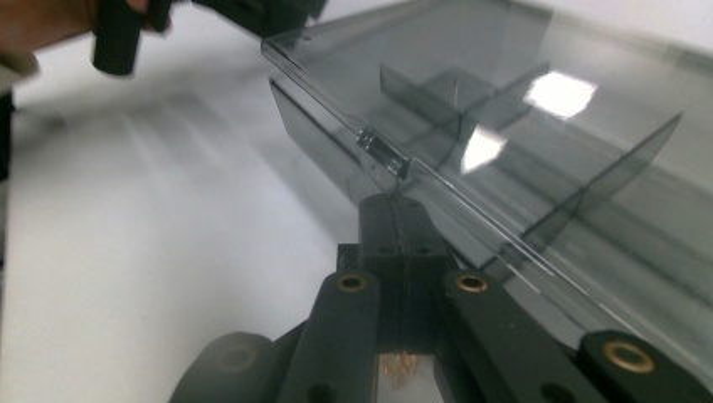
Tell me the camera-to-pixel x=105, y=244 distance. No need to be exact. 18 cm
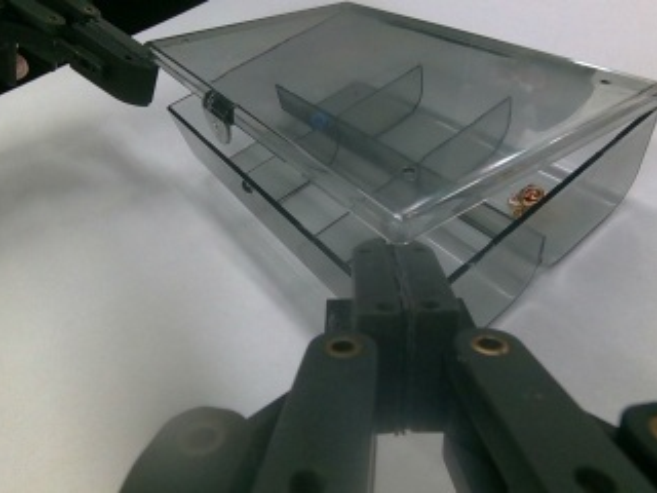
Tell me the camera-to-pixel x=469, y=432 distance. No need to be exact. 7 cm
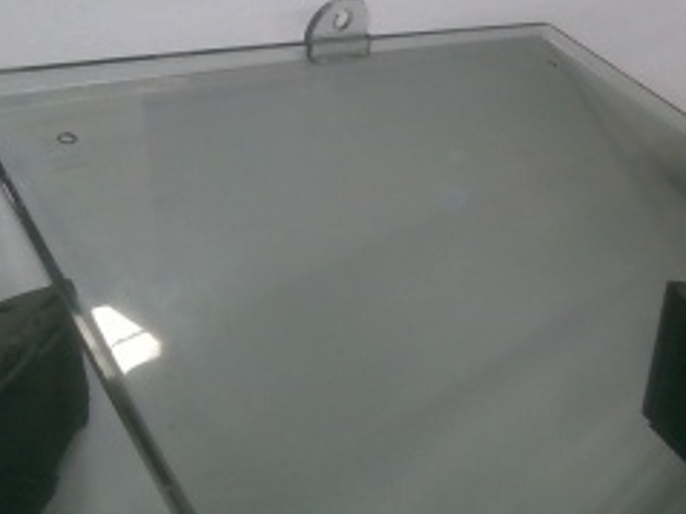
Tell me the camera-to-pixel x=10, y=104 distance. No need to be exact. 12 cm
